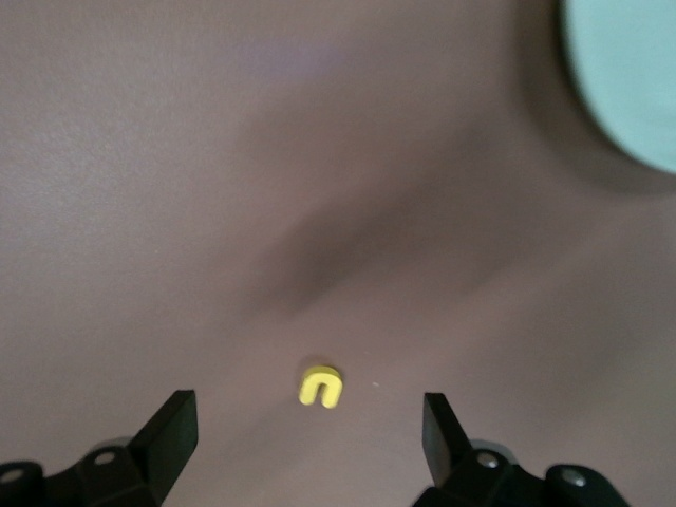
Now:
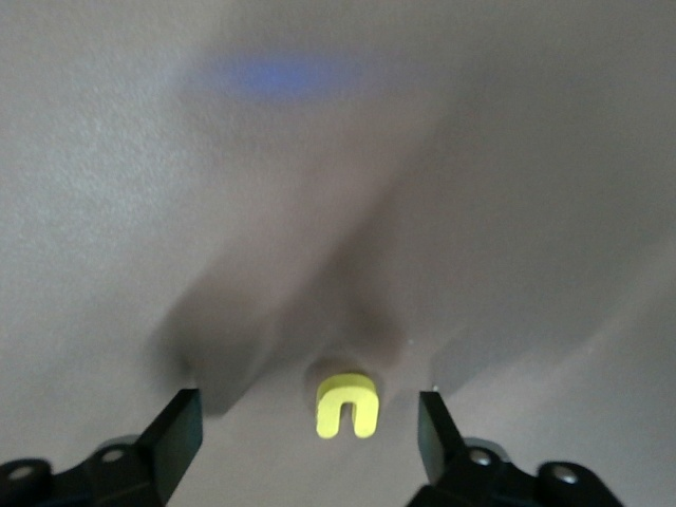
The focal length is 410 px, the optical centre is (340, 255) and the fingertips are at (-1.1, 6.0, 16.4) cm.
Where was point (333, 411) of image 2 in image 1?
[313, 387]
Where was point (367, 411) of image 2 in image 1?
[333, 390]
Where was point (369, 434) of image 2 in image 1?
[332, 406]
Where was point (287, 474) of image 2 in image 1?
[274, 426]
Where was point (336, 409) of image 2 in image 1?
[315, 386]
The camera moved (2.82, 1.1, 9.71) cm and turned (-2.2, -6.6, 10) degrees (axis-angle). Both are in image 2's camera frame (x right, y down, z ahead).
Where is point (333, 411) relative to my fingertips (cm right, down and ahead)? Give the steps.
Match in image 1: (313, 387)
Lens distortion: small
Without the rotation = (313, 387) rotated by (2.2, 6.6, -10) degrees = (382, 369)
Parallax in x = 382 - 333 = 49 px
Pixels from centre = 382 - 340 = 42 px
Depth = (focal length * move right - pixels from centre * move ahead) / parallax = (410 * 2.82 - 42 * 9.71) / 49 = (1156.2 - 407.82) / 49 = 748.38 / 49 = 15.3 cm
Right of the camera = (x - centre x) * depth / focal length = (333 - 340) * 15.3 / 410 = -0.3 cm
Down from the camera = (y - centre y) * depth / focal length = (411 - 255) * 15.3 / 410 = 5.8 cm
Offset = (right, down, depth) - fingertips = (-0.3, 5.8, 15.3) - (-1.1, 6.0, 16.4) = (0.8, -0.2, -1.1) cm
If I closed now, would that point be between the fingertips? yes
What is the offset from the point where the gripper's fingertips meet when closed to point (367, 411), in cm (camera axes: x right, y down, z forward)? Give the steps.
Match in image 1: (333, 390)
Lens distortion: small
Without the rotation = (333, 390) rotated by (2.2, 6.6, -10) degrees = (402, 369)
Parallax in y = 369 - 411 = -42 px
Pixels from centre = 369 - 255 = 114 px
Depth = (focal length * move down - pixels from centre * move ahead) / parallax = (410 * 1.1 - 114 * 9.71) / (-42) = (451 - 1106.94) / (-42) = -655.94 / (-42) = 15.6 cm
Right of the camera = (x - centre x) * depth / focal length = (367 - 340) * 15.6 / 410 = 1.0 cm
Down from the camera = (y - centre y) * depth / focal length = (411 - 255) * 15.6 / 410 = 5.9 cm
Offset = (right, down, depth) - fingertips = (1.0, 5.9, 15.6) - (-1.1, 6.0, 16.4) = (2.1, -0.1, -0.8) cm
If I closed now, would that point be between the fingertips? maybe
